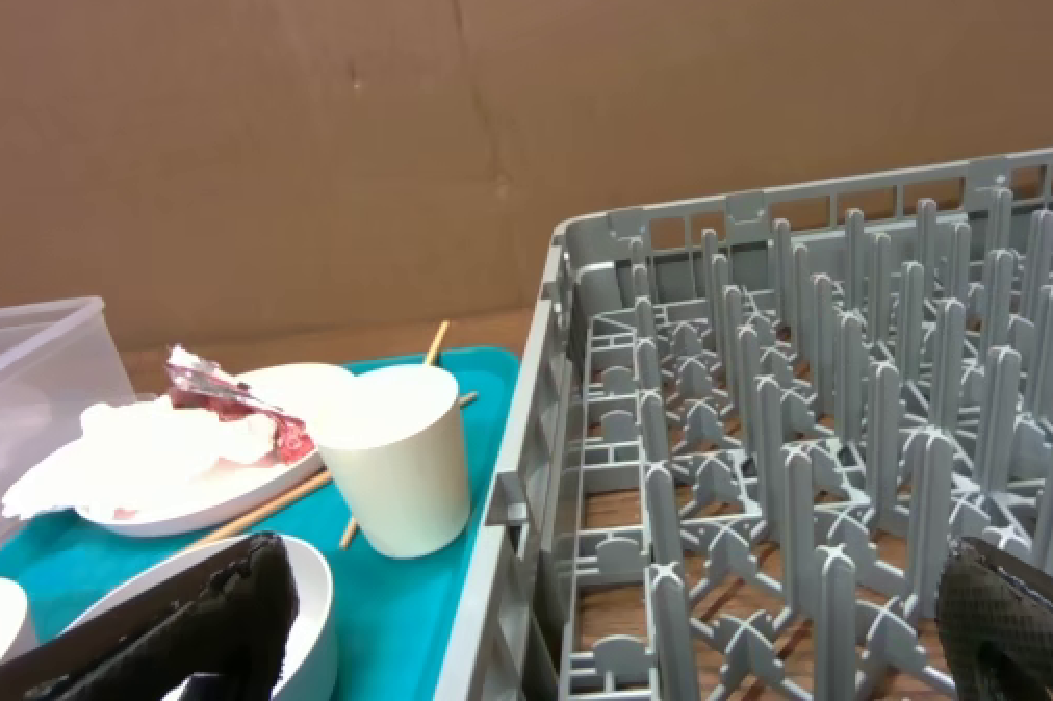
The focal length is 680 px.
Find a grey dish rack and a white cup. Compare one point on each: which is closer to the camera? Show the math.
Grey dish rack: pixel (916, 369), depth ≈ 41.4 cm
White cup: pixel (406, 439), depth ≈ 31.9 cm
Depths: 31.9 < 41.4
Closer: white cup
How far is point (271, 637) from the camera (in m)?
0.090
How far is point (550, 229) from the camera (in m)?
0.620
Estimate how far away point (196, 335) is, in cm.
70.1
